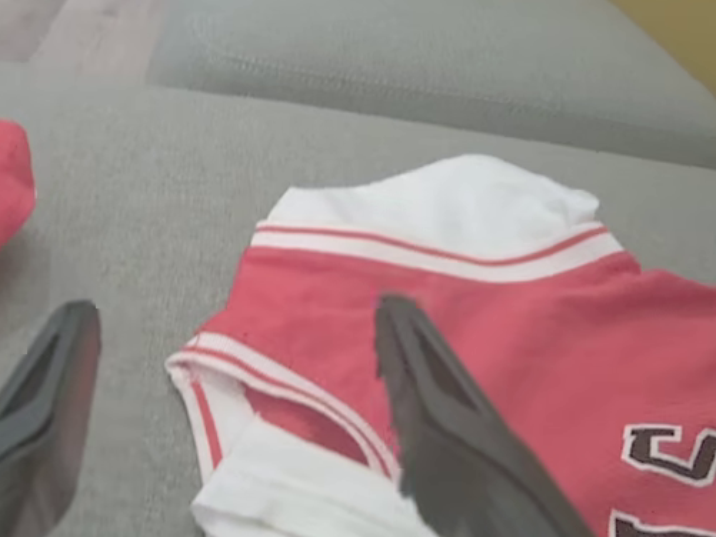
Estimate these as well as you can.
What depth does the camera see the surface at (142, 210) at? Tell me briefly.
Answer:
0.31 meters from the camera.
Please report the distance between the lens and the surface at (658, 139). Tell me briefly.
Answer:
0.68 meters or so.
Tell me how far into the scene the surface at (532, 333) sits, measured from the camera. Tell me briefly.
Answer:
Approximately 0.29 meters.
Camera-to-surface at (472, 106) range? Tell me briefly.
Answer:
0.63 meters.
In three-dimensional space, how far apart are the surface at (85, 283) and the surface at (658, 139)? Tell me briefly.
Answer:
Close to 0.57 meters.
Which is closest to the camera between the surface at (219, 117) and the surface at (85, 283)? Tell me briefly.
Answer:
The surface at (85, 283), by the look of it.
